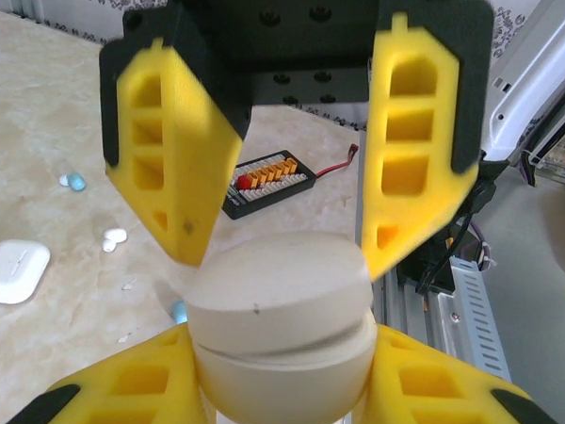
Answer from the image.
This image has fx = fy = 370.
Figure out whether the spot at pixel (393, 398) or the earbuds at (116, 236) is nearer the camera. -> The spot at pixel (393, 398).
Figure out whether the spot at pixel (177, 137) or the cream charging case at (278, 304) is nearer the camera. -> The cream charging case at (278, 304).
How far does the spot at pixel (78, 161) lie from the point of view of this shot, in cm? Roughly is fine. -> 44 centimetres.
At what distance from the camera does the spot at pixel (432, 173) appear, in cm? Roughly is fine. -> 9 centimetres.
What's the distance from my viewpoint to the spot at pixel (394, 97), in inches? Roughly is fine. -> 4 inches.
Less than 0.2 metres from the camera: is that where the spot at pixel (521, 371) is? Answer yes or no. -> No.
